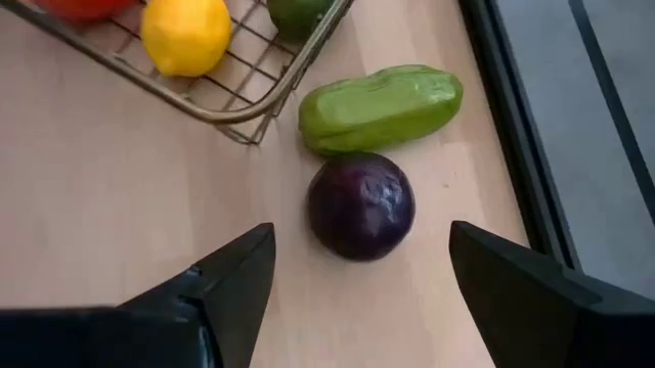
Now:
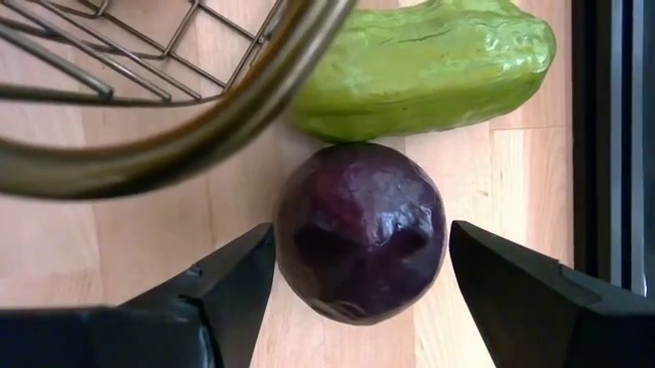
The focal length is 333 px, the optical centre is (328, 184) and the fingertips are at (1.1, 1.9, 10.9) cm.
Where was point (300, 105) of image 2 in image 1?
[314, 131]
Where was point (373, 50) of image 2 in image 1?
[351, 97]
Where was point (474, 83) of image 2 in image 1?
[413, 109]
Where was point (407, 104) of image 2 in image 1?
[376, 124]
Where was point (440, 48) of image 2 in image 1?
[389, 92]
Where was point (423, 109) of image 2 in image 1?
[387, 127]
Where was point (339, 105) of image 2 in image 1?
[336, 129]
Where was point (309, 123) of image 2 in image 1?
[320, 142]
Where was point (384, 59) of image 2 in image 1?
[358, 101]
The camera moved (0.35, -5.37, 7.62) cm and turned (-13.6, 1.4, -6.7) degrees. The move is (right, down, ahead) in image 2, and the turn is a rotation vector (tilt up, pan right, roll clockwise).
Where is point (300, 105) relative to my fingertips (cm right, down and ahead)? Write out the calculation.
In image 1: (314, 131)
Lens distortion: small
Corrected for the turn = (314, 131) rotated by (13.6, -1.4, 6.7) degrees = (316, 43)
Parallax in y = 43 - 105 = -62 px
Pixels from centre = 43 - 184 = -141 px
Depth = (focal length * move down - pixels from centre * move ahead) / parallax = (333 * (-5.37) - (-141) * 7.62) / (-62) = (-1788.21 - (-1074.42)) / (-62) = -713.79 / (-62) = 11.5 cm
Right of the camera = (x - centre x) * depth / focal length = (300 - 328) * 11.5 / 333 = -1.0 cm
Down from the camera = (y - centre y) * depth / focal length = (105 - 184) * 11.5 / 333 = -2.7 cm
Offset = (right, down, depth) - fingertips = (-1.0, -2.7, 11.5) - (1.1, 1.9, 10.9) = (-2.1, -4.6, 0.6) cm
Between the fingers? no
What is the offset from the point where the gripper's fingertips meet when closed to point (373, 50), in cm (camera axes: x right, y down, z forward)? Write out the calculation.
In image 1: (351, 97)
Lens distortion: small
Corrected for the turn = (351, 97) rotated by (13.6, -1.4, 6.7) degrees = (361, 9)
Parallax in y = 9 - 50 = -41 px
Pixels from centre = 9 - 184 = -175 px
Depth = (focal length * move down - pixels from centre * move ahead) / parallax = (333 * (-5.37) - (-175) * 7.62) / (-41) = (-1788.21 - (-1333.5)) / (-41) = -454.71 / (-41) = 11.1 cm
Right of the camera = (x - centre x) * depth / focal length = (373 - 328) * 11.1 / 333 = 1.5 cm
Down from the camera = (y - centre y) * depth / focal length = (50 - 184) * 11.1 / 333 = -4.5 cm
Offset = (right, down, depth) - fingertips = (1.5, -4.5, 11.1) - (1.1, 1.9, 10.9) = (0.4, -6.4, 0.2) cm
Between the fingers? no
